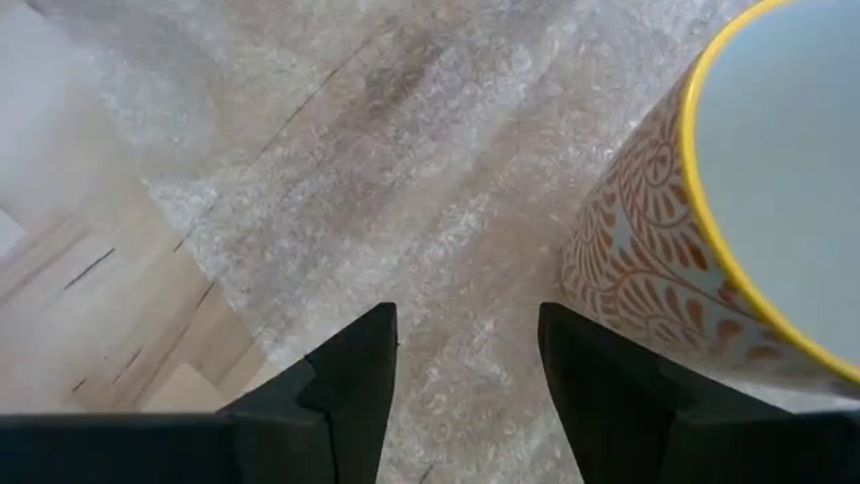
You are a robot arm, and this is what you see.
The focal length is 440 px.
(1) Which horizontal and vertical shift centers the end effector on the mug at pixel (712, 250)?
Solution: right: 4.0 cm and up: 2.8 cm
(2) Do we move right or left to line up with the bubble wrap sheet at pixel (374, 139)?
Solution: left
(3) What's the image-vertical offset of the bubble wrap sheet at pixel (374, 139) from the gripper's line in the wrist camera?
Solution: up: 3.4 cm
(4) Determine the axial distance between the fingertips and the bubble wrap sheet at pixel (374, 139).
Solution: 10.2 cm
(5) Give me the range from the camera to the mug at pixel (712, 250).
Solution: 7.7 cm
